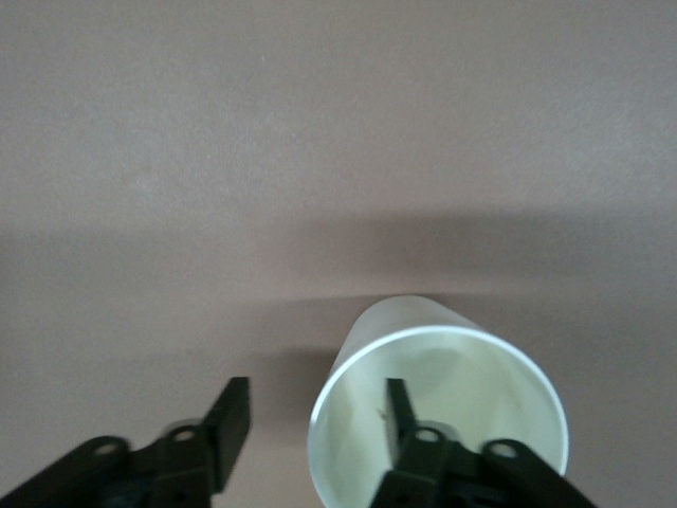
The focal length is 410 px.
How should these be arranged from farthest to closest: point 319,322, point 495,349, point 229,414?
point 319,322 > point 495,349 > point 229,414

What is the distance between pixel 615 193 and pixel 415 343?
117 mm

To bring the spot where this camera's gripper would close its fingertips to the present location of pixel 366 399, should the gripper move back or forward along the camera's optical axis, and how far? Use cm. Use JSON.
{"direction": "forward", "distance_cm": 3.0}

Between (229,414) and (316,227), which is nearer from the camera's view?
(229,414)

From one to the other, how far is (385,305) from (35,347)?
178 millimetres

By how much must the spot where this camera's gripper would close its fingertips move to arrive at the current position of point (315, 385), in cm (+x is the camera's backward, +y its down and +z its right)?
(-4.2, 0.2, -0.3)

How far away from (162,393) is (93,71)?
0.158 metres

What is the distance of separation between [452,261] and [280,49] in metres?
0.126

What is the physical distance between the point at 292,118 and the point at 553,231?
0.133 metres

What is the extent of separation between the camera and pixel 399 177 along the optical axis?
0.626ft

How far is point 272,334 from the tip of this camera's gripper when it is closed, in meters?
0.052

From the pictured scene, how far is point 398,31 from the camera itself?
7.16 inches

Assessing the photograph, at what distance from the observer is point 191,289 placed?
0.200 m

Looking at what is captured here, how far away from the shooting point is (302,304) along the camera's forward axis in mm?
200

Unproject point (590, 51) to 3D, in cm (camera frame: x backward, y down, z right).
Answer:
(-18.2, -9.3, 11.1)

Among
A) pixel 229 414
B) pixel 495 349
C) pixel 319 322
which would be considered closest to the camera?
pixel 229 414

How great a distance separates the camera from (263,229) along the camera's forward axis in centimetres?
19.6

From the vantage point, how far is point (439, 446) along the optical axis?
112 millimetres

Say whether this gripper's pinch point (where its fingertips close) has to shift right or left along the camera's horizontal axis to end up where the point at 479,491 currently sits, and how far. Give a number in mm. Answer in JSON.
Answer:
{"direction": "right", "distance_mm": 45}

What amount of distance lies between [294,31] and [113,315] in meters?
0.161

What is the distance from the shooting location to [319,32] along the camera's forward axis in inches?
7.19

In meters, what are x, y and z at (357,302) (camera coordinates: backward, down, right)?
(-0.200, 0.021, 0.007)

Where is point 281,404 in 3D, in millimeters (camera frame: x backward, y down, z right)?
(-208, 74, -30)

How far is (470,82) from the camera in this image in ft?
0.605

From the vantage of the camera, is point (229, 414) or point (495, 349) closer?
point (229, 414)

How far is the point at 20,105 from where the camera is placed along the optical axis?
0.189m

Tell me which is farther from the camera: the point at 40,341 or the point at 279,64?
the point at 40,341
